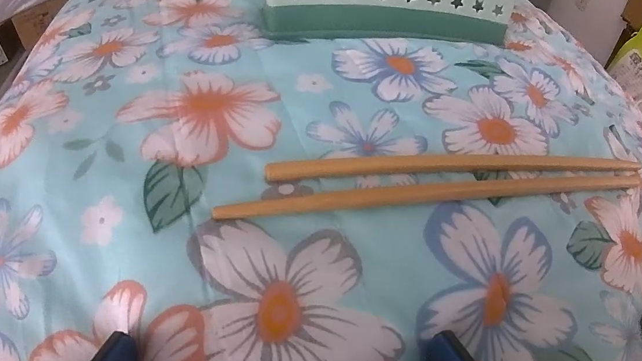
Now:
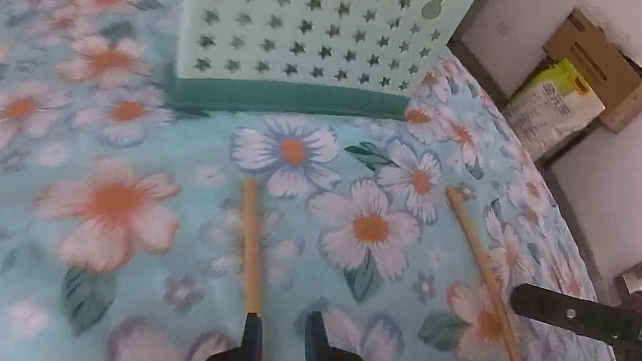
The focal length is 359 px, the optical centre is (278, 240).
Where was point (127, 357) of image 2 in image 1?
[214, 257]
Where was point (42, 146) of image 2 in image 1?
[128, 70]
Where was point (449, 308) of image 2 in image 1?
[596, 221]
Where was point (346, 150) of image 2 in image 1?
[455, 65]
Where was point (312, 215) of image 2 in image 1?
[431, 115]
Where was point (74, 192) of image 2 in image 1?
[163, 101]
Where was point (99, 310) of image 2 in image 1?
[185, 204]
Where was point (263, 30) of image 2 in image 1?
out of view
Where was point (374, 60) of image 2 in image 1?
out of view
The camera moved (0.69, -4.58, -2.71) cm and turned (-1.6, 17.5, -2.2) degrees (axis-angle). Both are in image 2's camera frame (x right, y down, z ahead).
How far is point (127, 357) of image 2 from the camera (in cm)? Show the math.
In image 1: (214, 257)
Lens distortion: too large to triangulate
Depth: about 12.5 cm
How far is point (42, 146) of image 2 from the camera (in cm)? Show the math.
In image 1: (128, 70)
Lens distortion: too large to triangulate
Depth: about 15.5 cm
